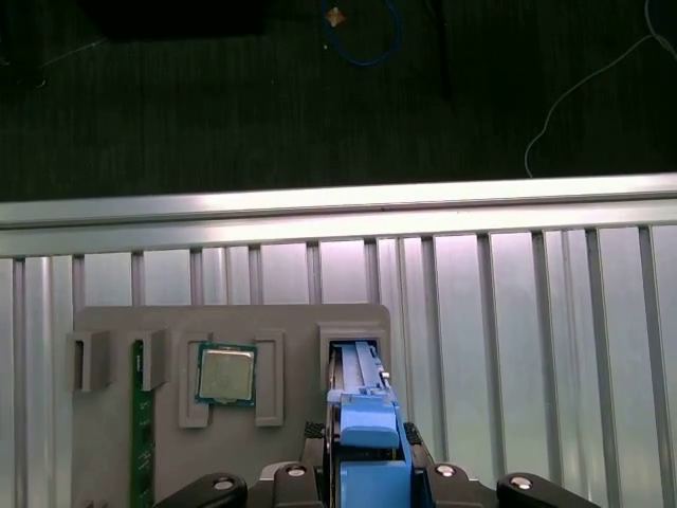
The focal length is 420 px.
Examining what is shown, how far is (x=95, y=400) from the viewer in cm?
27.2

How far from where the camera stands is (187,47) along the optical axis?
1.12m

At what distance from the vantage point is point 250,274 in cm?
28.9

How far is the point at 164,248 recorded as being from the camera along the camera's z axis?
0.29m

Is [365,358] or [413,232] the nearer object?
[365,358]

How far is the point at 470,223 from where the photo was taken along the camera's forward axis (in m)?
0.30

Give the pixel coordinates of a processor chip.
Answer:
(227, 373)

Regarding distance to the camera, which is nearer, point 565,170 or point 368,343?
point 368,343

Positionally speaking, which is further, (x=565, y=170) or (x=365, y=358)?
(x=565, y=170)

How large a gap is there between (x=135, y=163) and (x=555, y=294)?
1.10 m

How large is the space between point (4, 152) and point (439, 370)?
4.235 ft

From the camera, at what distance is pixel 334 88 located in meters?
1.14

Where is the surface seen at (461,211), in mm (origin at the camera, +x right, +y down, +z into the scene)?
(88, -34, 298)

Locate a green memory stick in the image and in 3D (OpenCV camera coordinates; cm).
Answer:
[139,424], at (-12.3, 10.2, 25.5)

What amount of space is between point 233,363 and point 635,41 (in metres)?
1.50

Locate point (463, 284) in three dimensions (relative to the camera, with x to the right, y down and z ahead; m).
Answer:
(0.088, 0.018, 0.295)

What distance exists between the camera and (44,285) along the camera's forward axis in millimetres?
281

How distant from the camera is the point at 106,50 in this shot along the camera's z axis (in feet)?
3.65

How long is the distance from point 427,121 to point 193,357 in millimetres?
1040
